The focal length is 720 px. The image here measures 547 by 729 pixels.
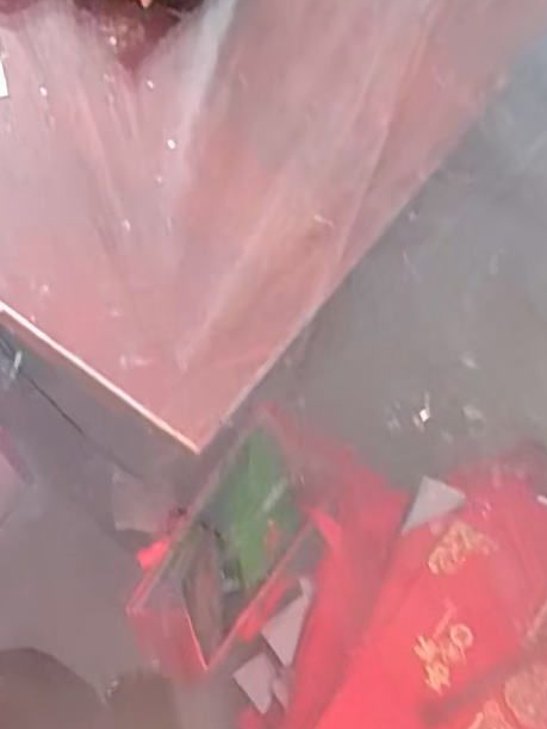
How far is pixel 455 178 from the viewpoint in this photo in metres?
1.06

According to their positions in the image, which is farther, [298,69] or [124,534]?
[298,69]

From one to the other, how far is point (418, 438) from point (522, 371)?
21.3cm

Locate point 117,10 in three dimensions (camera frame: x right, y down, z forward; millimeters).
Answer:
(-80, -166, 364)

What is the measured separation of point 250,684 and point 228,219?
85.8 cm

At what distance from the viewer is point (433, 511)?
671 mm

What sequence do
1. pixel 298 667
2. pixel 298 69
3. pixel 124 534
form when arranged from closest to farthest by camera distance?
1. pixel 124 534
2. pixel 298 667
3. pixel 298 69

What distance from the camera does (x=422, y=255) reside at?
1.15 meters

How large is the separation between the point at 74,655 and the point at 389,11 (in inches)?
30.65

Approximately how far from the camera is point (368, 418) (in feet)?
4.06

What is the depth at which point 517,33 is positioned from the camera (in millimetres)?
869

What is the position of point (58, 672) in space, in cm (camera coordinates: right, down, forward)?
(-17.2, 24.8, 52.1)

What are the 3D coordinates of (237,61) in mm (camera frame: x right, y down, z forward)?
(-63, -397, 1048)

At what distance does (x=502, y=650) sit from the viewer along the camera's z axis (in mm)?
619

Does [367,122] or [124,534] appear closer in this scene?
[124,534]

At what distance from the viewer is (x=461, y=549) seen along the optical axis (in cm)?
65.6

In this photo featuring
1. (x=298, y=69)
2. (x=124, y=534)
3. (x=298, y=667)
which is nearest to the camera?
(x=124, y=534)

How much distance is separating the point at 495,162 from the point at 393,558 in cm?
57.1

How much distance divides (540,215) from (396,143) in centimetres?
21.0

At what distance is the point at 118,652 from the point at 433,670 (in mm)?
268

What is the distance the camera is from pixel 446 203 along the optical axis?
108.5cm

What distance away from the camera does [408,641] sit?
61.7 cm
